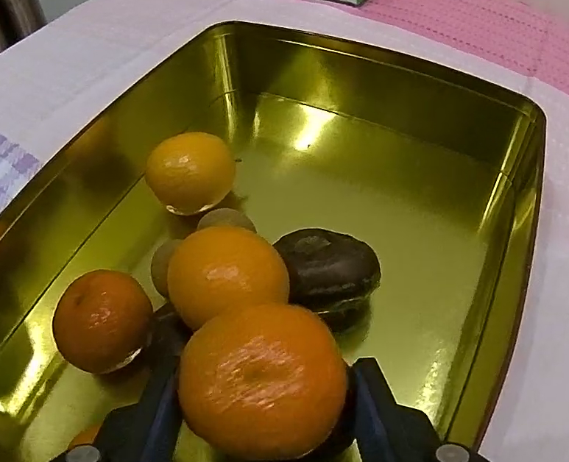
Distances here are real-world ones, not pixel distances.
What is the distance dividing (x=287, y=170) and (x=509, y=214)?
10.6 centimetres

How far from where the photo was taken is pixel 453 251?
18.3 centimetres

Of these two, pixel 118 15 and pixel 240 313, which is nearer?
pixel 240 313

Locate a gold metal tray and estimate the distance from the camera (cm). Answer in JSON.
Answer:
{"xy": [62, 196], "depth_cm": 17.3}

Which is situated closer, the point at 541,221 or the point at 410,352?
the point at 410,352

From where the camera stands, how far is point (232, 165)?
0.624 feet

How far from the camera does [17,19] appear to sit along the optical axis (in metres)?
0.844

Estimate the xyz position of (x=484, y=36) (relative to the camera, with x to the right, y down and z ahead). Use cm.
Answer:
(15.3, -14.9, 30.0)

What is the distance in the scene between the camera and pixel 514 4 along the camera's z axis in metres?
0.333

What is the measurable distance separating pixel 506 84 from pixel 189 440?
0.883 ft

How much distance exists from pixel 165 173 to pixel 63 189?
0.044 m

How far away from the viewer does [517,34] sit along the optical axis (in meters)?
0.305

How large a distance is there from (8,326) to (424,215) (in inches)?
7.37

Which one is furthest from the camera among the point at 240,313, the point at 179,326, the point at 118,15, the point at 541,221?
the point at 118,15

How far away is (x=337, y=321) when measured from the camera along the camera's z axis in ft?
0.547

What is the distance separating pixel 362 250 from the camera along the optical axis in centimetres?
15.0

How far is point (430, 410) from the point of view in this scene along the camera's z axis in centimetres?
14.4

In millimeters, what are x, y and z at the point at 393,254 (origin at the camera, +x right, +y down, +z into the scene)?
(45, 9, 184)

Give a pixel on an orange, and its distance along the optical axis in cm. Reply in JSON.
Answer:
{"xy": [265, 380], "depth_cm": 9.5}
